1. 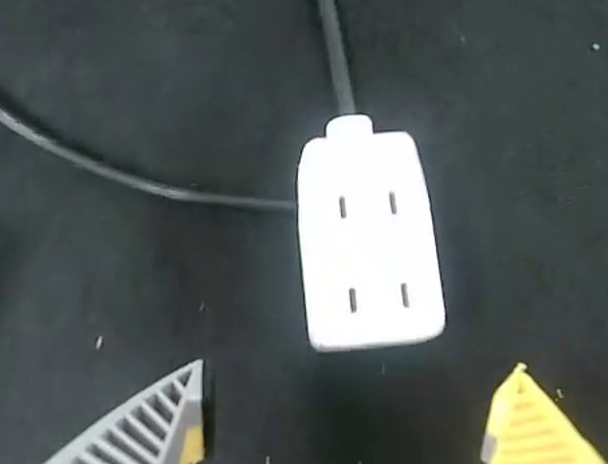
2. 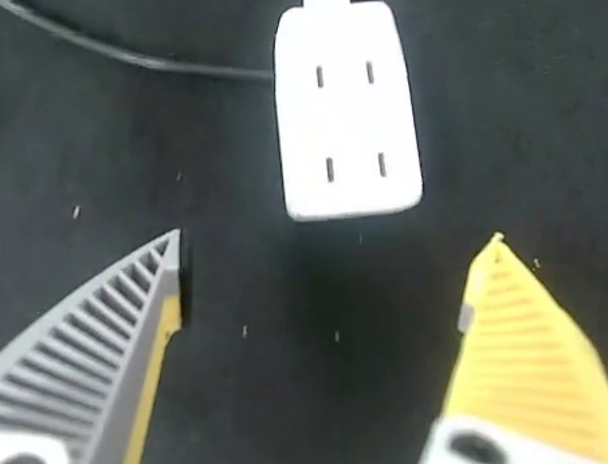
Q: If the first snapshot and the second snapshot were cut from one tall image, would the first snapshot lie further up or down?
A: up
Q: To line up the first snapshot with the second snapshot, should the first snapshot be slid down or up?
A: up
